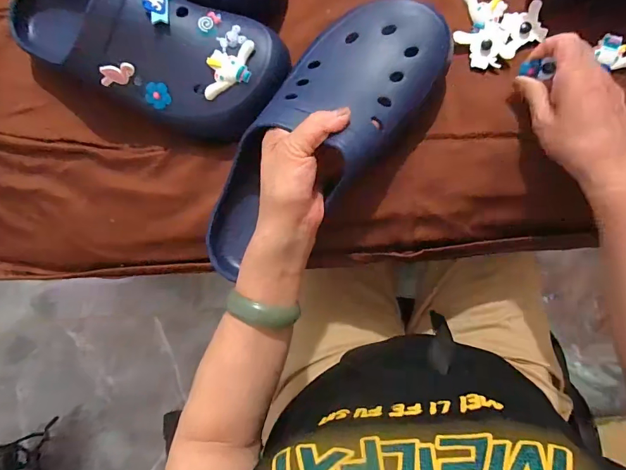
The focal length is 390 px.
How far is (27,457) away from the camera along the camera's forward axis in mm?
1051

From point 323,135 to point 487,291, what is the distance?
0.323 metres

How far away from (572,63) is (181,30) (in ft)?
1.115

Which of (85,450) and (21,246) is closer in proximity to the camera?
(21,246)

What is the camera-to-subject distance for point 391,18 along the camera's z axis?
34.0 cm

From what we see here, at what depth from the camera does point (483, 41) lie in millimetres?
371

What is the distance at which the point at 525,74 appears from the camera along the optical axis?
0.355 metres

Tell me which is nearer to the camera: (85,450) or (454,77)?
(454,77)

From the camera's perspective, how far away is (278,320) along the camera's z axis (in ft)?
1.124

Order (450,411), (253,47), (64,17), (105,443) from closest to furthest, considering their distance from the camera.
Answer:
(450,411) → (253,47) → (64,17) → (105,443)

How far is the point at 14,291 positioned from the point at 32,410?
12.90 inches

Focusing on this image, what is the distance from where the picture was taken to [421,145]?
38.2 centimetres

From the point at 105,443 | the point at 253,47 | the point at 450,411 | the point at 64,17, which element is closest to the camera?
the point at 450,411

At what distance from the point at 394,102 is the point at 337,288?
0.243 m

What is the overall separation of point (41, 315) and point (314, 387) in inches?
39.46

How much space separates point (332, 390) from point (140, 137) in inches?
13.78

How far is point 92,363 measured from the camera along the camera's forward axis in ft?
3.586

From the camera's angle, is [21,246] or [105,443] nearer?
[21,246]

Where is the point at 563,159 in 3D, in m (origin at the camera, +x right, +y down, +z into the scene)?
(0.208, -0.063, 0.317)

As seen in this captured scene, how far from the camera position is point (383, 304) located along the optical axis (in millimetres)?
478

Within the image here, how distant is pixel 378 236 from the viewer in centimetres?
39.3

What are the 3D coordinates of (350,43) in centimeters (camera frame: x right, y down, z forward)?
(3.4, -17.1, 34.6)

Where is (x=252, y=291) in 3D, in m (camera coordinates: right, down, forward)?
(-0.049, 0.046, 0.332)
